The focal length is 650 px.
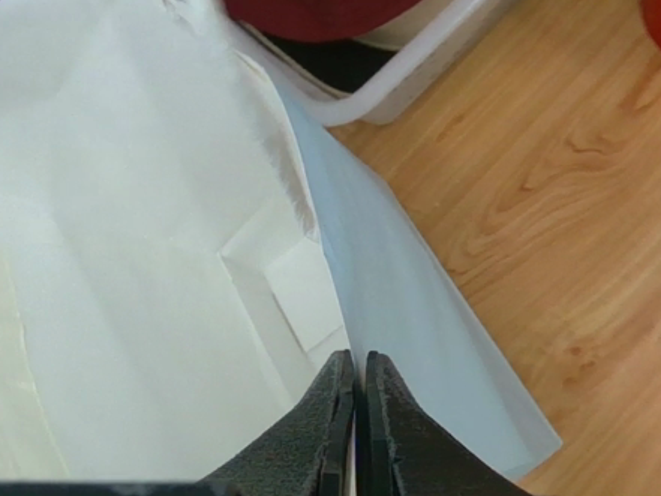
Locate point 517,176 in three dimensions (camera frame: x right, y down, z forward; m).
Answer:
(0.123, -0.047, 0.422)

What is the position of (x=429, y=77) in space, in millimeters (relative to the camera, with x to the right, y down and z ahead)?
(65, -111, 426)

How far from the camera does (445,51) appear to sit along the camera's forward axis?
407 millimetres

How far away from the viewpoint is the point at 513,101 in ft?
1.429

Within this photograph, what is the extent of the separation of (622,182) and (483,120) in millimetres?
100

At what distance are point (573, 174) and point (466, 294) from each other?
10.2 centimetres

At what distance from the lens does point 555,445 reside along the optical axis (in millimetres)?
363

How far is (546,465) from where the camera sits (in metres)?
0.374

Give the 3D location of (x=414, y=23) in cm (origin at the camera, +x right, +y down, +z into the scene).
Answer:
(4.8, -12.7, 37.4)

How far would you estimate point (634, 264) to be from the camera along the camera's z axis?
384mm

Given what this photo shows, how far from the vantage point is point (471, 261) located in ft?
1.374

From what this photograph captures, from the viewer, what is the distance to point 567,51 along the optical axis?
43.0 cm

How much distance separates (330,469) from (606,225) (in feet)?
1.178

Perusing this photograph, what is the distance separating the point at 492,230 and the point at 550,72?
4.45 inches

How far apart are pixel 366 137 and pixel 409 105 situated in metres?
0.039

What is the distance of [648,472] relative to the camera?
0.353 m

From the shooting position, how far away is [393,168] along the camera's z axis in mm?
454
